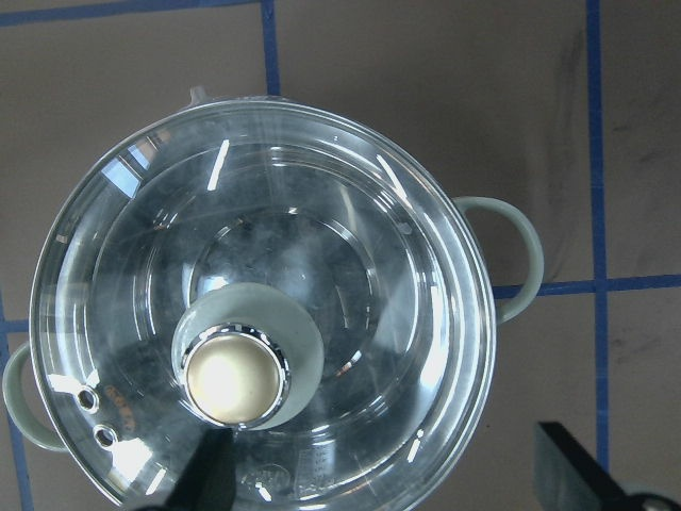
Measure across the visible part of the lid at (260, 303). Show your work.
Actual size ≈ 24.1 cm
Opposite edges: (32, 301), (493, 306)
Size in pixels = √((493 - 32)² + (306 - 301)²) = 461 px
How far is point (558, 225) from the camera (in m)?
0.381
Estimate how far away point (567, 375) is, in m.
0.393
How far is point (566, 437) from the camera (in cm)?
13.3
